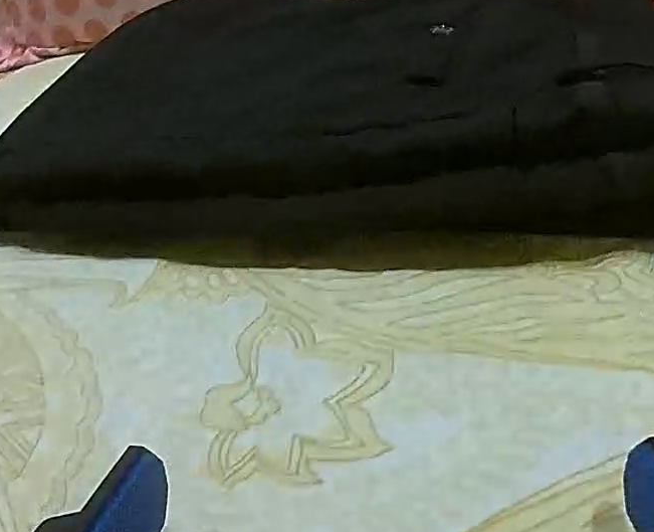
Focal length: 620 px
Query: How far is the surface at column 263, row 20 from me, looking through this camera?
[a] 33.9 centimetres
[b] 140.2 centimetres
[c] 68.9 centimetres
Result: a
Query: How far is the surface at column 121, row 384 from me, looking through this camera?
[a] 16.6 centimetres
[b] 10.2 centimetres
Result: a
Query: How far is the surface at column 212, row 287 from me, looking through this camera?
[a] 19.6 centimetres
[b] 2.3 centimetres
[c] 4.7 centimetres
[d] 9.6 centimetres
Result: a
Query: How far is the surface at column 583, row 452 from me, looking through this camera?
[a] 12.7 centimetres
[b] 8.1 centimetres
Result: a
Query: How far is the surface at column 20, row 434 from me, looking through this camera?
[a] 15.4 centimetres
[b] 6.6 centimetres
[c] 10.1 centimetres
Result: a
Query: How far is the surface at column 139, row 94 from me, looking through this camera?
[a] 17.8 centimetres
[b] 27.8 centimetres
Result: b
